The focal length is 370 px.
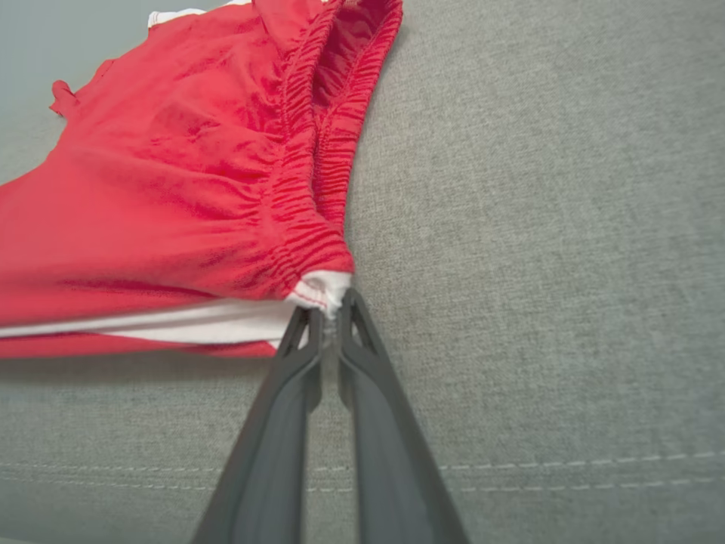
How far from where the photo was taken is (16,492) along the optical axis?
0.442ft

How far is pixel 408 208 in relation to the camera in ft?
0.469

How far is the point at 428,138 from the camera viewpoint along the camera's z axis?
0.156 meters

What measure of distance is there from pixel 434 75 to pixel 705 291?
0.426 ft

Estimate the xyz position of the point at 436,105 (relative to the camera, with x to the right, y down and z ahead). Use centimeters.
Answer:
(3.2, -7.1, 16.4)

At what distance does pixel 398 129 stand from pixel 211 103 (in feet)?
0.324

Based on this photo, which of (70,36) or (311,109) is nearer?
(311,109)

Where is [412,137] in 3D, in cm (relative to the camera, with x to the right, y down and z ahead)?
(2.1, -5.6, 15.8)

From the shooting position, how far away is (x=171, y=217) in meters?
0.147

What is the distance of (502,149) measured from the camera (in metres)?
0.145

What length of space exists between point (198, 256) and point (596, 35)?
186 millimetres

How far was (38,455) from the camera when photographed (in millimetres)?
137

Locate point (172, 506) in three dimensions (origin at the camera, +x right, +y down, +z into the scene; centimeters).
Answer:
(-6.6, 8.2, 12.1)

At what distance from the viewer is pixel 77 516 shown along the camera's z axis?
12.7 centimetres

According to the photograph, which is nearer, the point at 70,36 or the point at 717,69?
the point at 717,69

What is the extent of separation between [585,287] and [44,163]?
300mm

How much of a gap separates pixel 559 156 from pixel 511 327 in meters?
0.066

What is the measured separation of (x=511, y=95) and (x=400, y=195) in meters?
0.063

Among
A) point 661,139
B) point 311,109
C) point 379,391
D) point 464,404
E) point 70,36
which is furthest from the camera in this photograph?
point 70,36

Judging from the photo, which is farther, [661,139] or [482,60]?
[482,60]

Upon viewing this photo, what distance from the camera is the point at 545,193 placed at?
0.439ft

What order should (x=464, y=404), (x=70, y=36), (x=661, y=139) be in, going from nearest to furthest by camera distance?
(x=464, y=404)
(x=661, y=139)
(x=70, y=36)

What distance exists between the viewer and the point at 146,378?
14.1 cm
